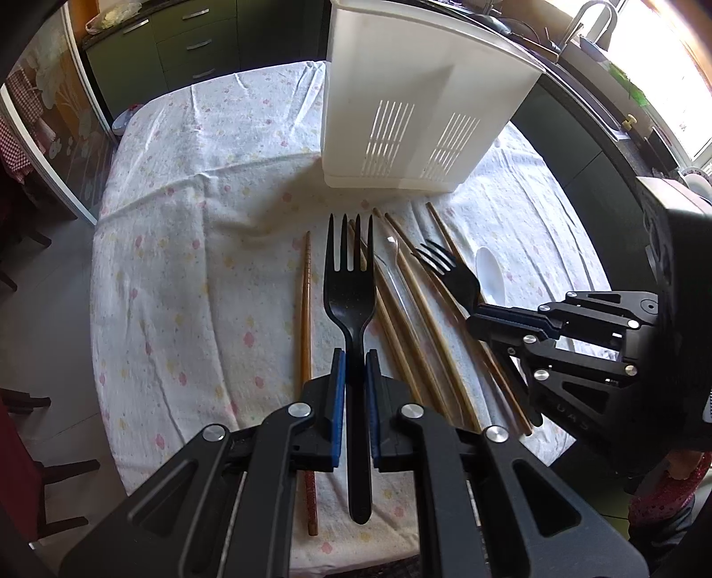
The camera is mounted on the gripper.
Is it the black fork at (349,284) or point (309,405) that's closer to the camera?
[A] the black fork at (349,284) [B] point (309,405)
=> B
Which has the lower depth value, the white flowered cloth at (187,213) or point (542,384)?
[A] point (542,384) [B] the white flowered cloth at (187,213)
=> A
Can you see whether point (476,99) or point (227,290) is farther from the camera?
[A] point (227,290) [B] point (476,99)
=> A
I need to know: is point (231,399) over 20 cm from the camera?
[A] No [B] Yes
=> A
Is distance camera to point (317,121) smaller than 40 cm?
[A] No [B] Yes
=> B
